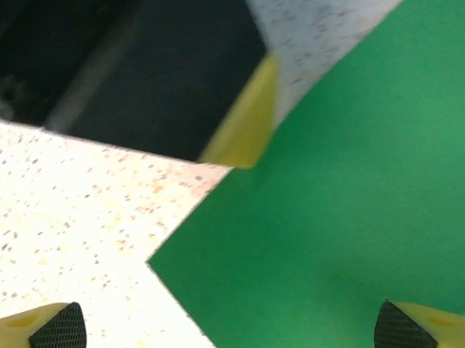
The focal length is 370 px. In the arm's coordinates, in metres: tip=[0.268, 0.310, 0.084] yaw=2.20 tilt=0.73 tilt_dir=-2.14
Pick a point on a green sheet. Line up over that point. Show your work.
Green sheet: pixel (386, 192)
Going straight down, the gripper lands at: (283, 297)
Gap right in the picture: about 0.046 m
Gap up in the picture: about 0.042 m
Picture right, in the arm's axes = (cos(yaw), sin(yaw)) = (cos(2.20), sin(2.20)) = (-0.589, 0.808)
Picture up, in the arm's axes = (-sin(yaw), cos(yaw)) = (-0.808, -0.589)
Move = gap right * picture right + gap up * picture up = 0.046 * (-0.589, 0.808) + 0.042 * (-0.808, -0.589) = (-0.061, 0.012) m
New position = tip + move = (0.268, 0.310) + (-0.061, 0.012) = (0.207, 0.322) m
Length of the move = sqrt((-0.061)^2 + 0.012^2) = 0.062 m
Already lined up (within 0.02 m)? 0.062 >= 0.02, so no
